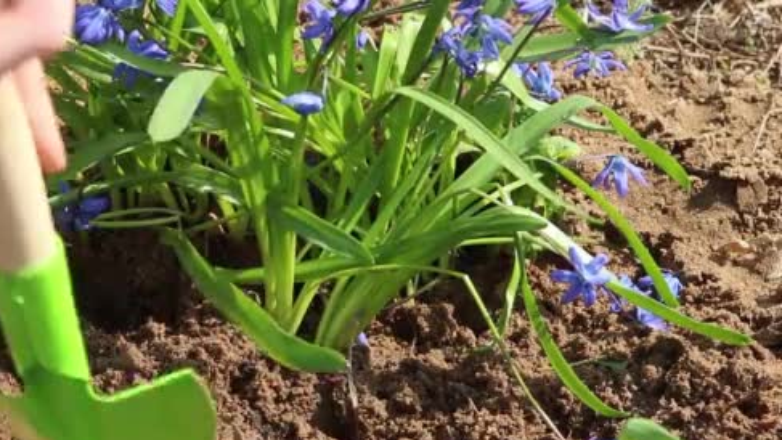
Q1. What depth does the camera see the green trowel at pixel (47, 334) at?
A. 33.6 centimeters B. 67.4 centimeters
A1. B

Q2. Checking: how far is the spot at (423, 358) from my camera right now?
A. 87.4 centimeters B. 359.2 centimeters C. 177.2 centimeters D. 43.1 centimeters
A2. A

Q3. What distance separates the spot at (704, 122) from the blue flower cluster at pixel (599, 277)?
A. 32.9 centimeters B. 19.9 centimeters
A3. B

